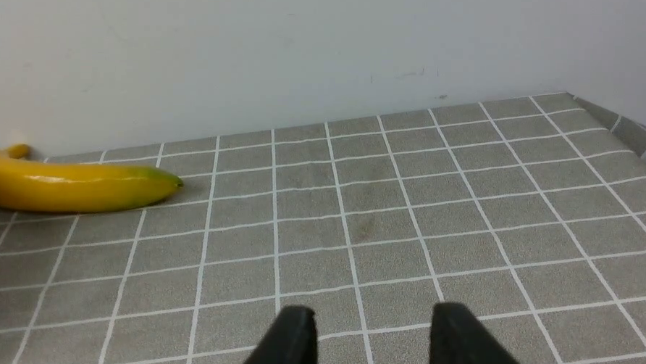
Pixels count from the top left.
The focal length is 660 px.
Pixel (23, 91) and pixel (416, 359) differ in depth, and the closer of them is pixel (416, 359).
Pixel (3, 154) appears at a camera distance of 52.0 cm.
Measured from the camera, pixel (305, 233) is 43.2 cm away.
The distance from the camera to pixel (237, 72) is 54.1 cm.
Comparing how far pixel (400, 341) and pixel (111, 151) are from the camera, the farther is pixel (111, 151).
The straight-line distance between pixel (416, 359) and pixel (237, 72) is 30.1 cm.
